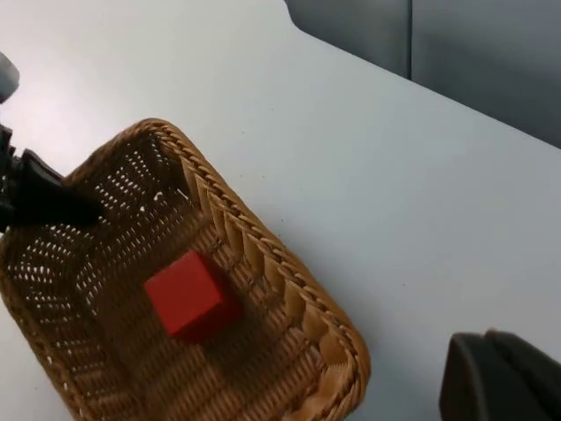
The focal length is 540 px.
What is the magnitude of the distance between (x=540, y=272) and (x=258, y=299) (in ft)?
0.78

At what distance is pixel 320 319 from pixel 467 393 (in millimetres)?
269

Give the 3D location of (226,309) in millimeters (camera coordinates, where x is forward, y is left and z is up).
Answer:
(430, 44, -79)

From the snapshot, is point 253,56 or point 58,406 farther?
point 253,56

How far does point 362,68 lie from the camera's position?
580 millimetres

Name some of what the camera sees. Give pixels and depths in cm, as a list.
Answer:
- cube (188, 294): 42.2 cm
- basket (265, 255): 40.3 cm

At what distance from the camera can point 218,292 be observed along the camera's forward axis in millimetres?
419

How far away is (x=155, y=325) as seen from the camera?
1.577ft

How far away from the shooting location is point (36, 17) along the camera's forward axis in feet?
2.36

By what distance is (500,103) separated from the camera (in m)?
0.58

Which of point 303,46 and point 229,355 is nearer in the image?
point 229,355

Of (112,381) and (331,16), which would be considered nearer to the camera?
(112,381)

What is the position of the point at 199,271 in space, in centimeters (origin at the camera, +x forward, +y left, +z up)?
(42.9, 6.5, -4.9)

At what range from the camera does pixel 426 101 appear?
54.6 centimetres

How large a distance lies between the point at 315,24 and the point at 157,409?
0.48 metres

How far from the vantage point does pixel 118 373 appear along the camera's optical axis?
1.506 feet

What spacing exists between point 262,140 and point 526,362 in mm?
478

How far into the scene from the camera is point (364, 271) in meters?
0.48
